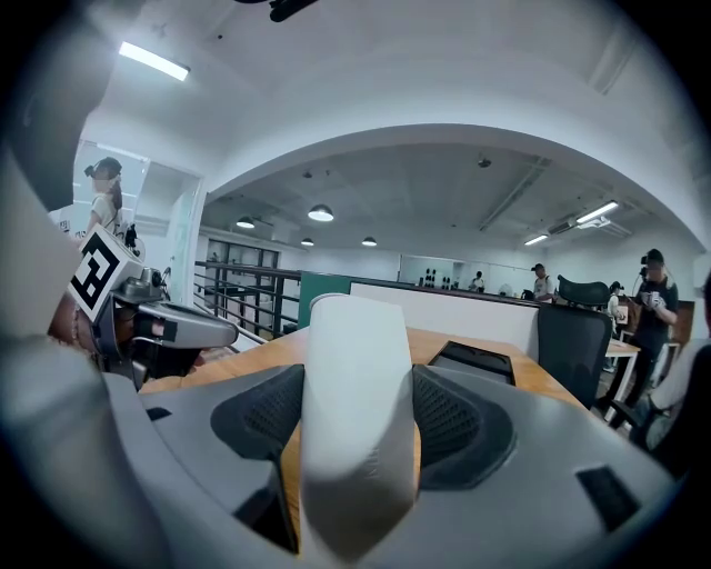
Depth of the spot at (x=294, y=400) from the viewer?
Options: 8 centimeters | 14 centimeters | 47 centimeters | 26 centimeters
8 centimeters
Judging from the image, how far is the spot at (x=392, y=436) from the spot at (x=294, y=400)?
Options: 5 centimeters | 3 centimeters | 12 centimeters | 25 centimeters
5 centimeters
Tell me how far into the scene the spot at (x=419, y=341) sits, measured from the camera.
Options: 19 centimeters | 10 centimeters | 69 centimeters | 37 centimeters
69 centimeters
Tell me the distance from the camera to the spot at (x=392, y=436).
Options: 15 centimeters | 10 centimeters | 7 centimeters | 5 centimeters
7 centimeters
Find how much deeper the spot at (x=224, y=177) is than the spot at (x=289, y=138) in this image.
Options: 7 centimeters | 13 centimeters | 50 centimeters | 26 centimeters
50 centimeters
